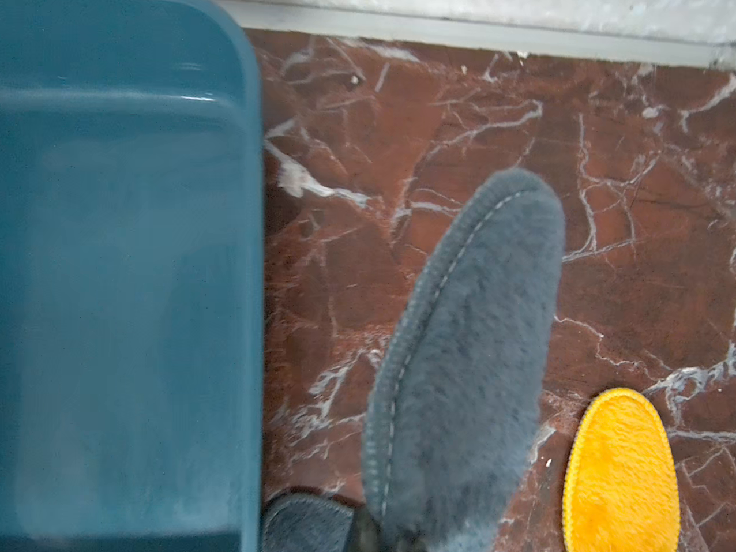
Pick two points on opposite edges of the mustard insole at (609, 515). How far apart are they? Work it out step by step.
Actual span ≈ 7.9 cm
Edges: (563, 515), (679, 515)
Apparent span = 679 − 563 = 116 px
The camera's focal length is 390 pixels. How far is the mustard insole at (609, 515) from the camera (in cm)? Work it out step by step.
Distance from the camera = focal length × actual span / apparent span = 390 × 7.9 / 116 = 26.6 cm
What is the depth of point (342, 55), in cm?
28.0
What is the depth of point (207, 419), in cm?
25.6
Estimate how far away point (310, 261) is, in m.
0.270
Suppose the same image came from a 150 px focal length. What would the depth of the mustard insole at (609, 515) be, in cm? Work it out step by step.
Distance from the camera = focal length × actual span / apparent span = 150 × 7.9 / 116 = 10.2 cm
